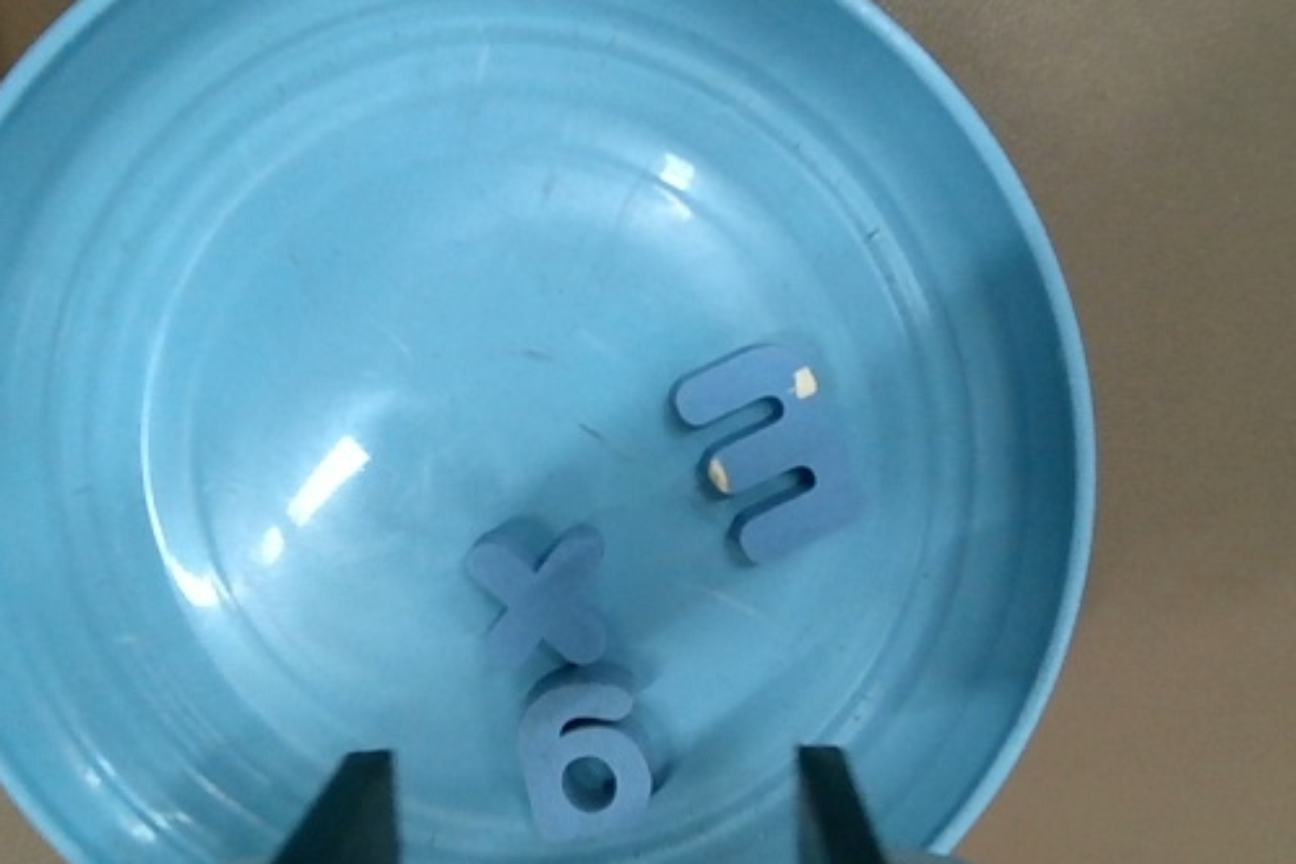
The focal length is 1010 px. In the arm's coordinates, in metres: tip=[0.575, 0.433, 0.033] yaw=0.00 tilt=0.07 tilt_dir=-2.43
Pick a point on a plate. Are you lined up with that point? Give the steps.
Plate: at (134, 316)
Going straight down, the gripper lands at: (606, 721)
Gap right in the image: about -0.084 m
Gap up in the image: about 0.077 m
Image right, in the arm's axes = (cos(yaw), sin(yaw)) = (cos(0.00), sin(0.00)) = (1.000, 0.000)
Image up, in the arm's axes = (-sin(yaw), cos(yaw)) = (0.000, 1.000)
Move = gap right * image right + gap up * image up = -0.084 * (1.000, 0.000) + 0.077 * (0.000, 1.000) = (-0.084, 0.077) m
Target = tip + move = (0.575, 0.433) + (-0.084, 0.077) = (0.491, 0.510) m
Length of the move = sqrt((-0.084)^2 + 0.077^2) = 0.114 m
Lined up (within 0.02 m)? 0.114 >= 0.02, so no
